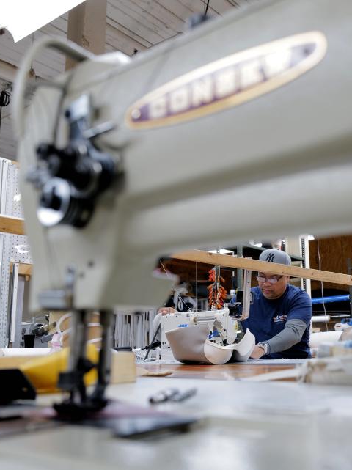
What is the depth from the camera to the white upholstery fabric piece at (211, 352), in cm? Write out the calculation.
Opposite edges: (167, 339), (255, 344)
Actual span across the line of sight ~ 34.1 cm
Span in the image = sqrt((255 - 167)**2 + (344 - 339)**2) = 88 px
Focal length ~ 500 px
Depth = focal length * actual span / span in the image = 500 * 34.1 / 88 = 193.8 cm
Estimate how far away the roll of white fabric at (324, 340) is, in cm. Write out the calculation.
Opposite edges: (309, 338), (342, 333)
Actual span across the line of sight ~ 21.9 cm
Span in the image = sqrt((342 - 309)**2 + (338 - 333)**2) = 33 px
Depth = focal length * actual span / span in the image = 500 * 21.9 / 33 = 331.8 cm
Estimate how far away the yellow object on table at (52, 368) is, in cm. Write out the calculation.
Opposite edges: (20, 369), (98, 352)
Actual span across the line of sight ~ 16.8 cm
Span in the image = sqrt((98 - 20)**2 + (369 - 352)**2) = 80 px
Depth = focal length * actual span / span in the image = 500 * 16.8 / 80 = 105.0 cm
